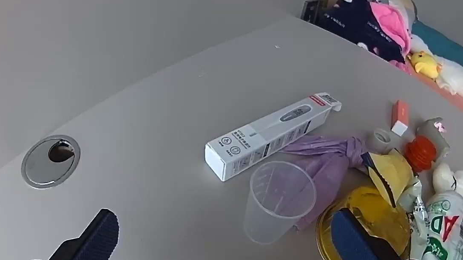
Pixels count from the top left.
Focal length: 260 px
To move the purple bag at pixel x=318, y=159 toward the middle of the image, do I slide it left or right?
left
In the picture, is moving to the purple bag at pixel x=318, y=159 from the centre a move away from or towards the left edge?
away from
